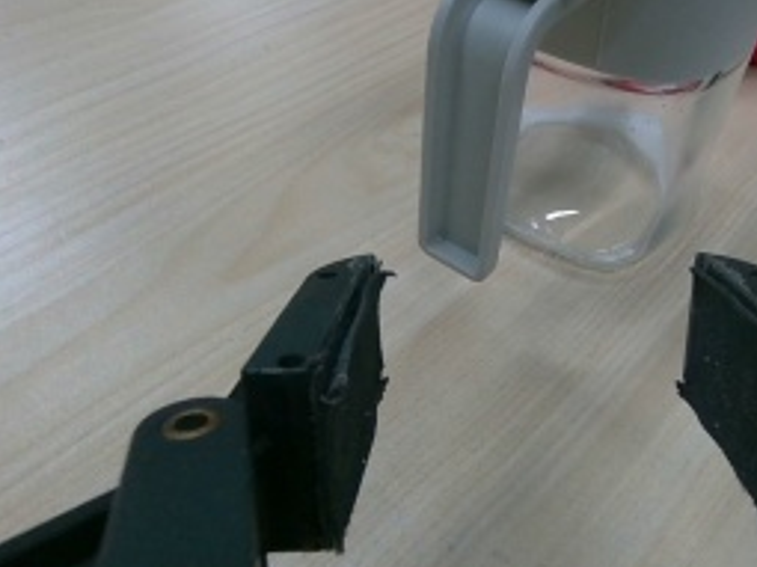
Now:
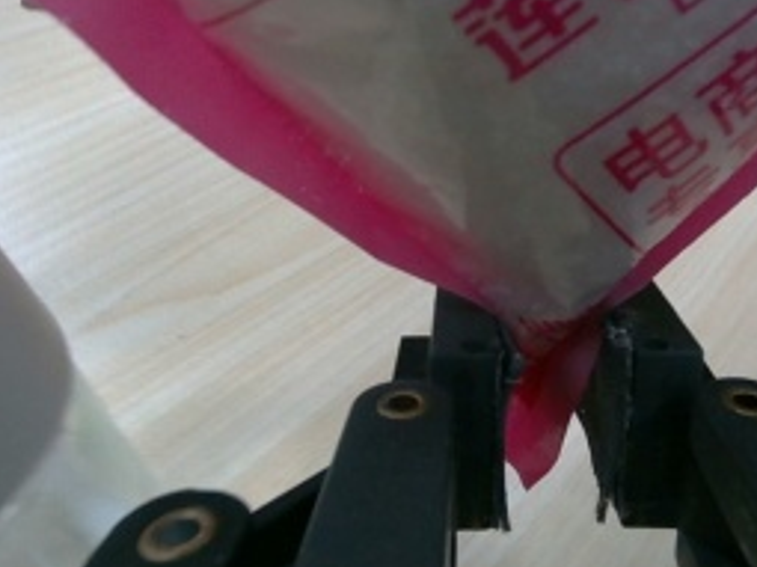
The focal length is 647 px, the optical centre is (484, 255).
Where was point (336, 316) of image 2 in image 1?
hidden
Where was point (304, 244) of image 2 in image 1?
hidden
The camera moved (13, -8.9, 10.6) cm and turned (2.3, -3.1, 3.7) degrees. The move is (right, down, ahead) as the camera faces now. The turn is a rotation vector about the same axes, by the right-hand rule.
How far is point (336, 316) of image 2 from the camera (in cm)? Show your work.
In image 1: hidden, so can't triangulate
Estimated depth ≈ 17.6 cm
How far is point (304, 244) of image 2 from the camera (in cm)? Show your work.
In image 1: hidden, so can't triangulate
Estimated depth ≈ 19.6 cm
